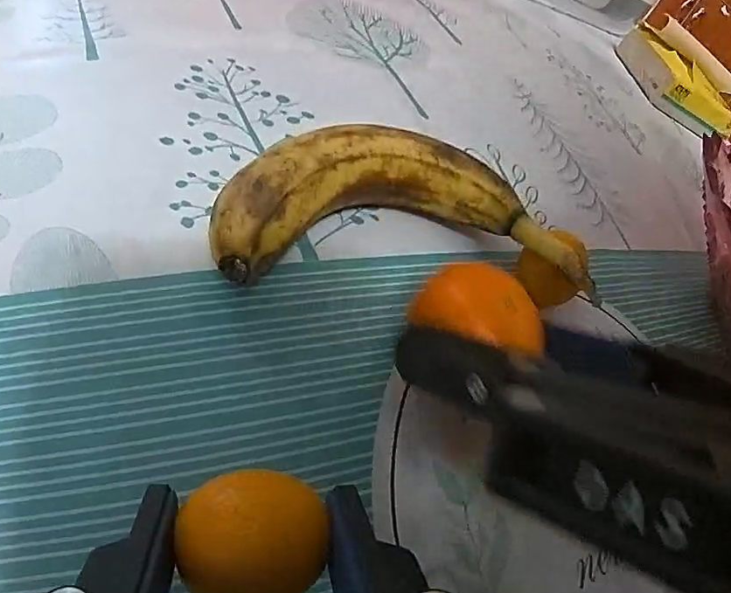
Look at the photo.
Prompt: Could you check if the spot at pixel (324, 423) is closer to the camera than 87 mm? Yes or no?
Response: No.

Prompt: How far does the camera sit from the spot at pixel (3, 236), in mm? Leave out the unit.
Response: 151

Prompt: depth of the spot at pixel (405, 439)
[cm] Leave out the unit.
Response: 17.0

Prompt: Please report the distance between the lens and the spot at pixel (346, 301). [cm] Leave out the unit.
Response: 19.0

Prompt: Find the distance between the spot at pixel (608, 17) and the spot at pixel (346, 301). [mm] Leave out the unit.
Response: 615

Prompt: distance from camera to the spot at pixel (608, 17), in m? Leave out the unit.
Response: 0.566

